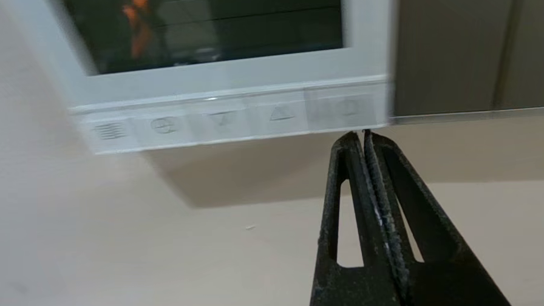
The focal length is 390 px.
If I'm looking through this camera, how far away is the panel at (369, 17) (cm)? 8.7 cm
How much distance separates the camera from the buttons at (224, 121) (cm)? 10.8 cm
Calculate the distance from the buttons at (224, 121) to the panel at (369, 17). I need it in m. 0.046 m
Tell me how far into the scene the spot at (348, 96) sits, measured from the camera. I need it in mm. 100 mm
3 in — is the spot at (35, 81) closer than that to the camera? Nope
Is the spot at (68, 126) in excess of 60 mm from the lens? Yep
